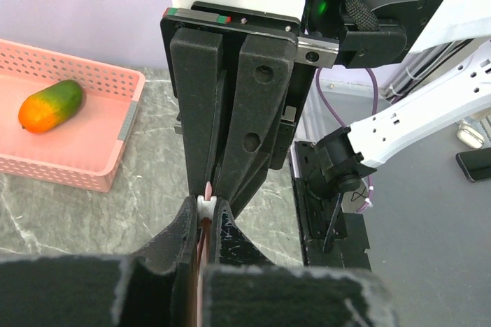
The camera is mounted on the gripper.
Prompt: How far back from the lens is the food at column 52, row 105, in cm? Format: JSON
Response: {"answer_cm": 49.4}

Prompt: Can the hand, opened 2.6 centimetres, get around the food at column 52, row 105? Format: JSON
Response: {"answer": false}

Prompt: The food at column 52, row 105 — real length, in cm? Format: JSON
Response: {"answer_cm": 11.3}

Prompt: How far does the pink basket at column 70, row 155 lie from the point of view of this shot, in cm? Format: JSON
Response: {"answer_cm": 51.1}

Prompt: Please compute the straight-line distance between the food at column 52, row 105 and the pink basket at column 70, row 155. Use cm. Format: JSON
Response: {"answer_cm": 8.7}

